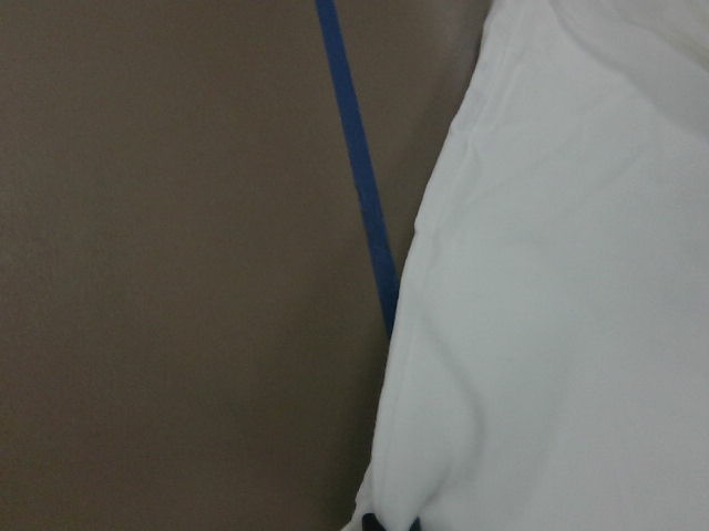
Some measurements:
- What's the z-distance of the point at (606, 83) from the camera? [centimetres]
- 25.0 cm
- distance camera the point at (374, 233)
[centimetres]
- 24.6 cm
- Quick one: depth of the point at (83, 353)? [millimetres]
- 245 mm
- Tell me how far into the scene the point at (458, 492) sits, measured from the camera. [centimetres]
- 20.5 cm
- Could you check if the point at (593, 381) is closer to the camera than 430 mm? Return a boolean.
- True
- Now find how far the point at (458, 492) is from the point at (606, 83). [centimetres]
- 20.2 cm
